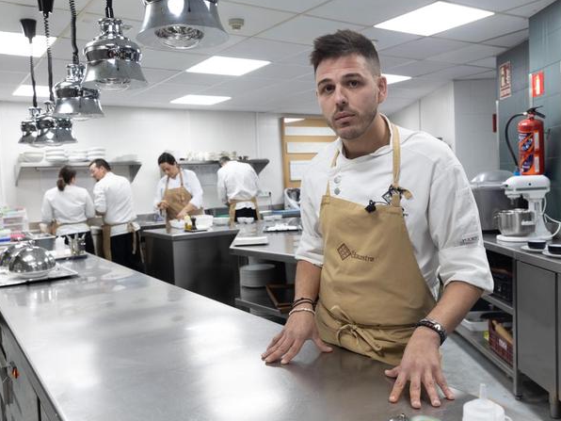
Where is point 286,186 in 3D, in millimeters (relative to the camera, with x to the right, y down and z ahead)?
(114, -469, 9790)

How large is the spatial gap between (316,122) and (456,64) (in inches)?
155

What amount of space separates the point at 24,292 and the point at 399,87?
6.39 m

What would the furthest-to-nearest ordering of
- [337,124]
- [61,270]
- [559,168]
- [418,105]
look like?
[418,105], [559,168], [61,270], [337,124]

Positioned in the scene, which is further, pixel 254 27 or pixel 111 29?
pixel 254 27

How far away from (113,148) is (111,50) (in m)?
5.91

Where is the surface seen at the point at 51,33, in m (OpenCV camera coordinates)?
(-1.94, -1.50, 4.26)

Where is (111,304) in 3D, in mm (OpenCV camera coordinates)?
(-765, 426, 2260)

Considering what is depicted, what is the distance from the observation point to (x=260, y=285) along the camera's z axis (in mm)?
3992

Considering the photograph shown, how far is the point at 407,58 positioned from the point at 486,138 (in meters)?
2.50

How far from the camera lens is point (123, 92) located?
6769mm

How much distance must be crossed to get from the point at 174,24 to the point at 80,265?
2233 millimetres

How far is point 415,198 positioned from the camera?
1.44 metres

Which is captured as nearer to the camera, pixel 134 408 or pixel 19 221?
pixel 134 408

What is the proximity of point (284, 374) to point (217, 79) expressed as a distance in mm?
5559

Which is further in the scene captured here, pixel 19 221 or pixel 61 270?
pixel 19 221

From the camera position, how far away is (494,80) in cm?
755

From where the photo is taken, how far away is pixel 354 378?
4.20ft

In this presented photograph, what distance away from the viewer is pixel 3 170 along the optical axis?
7011mm

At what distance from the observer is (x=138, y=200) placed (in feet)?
26.9

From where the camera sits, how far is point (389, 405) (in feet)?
3.67

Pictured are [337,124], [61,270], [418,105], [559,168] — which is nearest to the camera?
[337,124]

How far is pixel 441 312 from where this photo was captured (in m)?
1.30
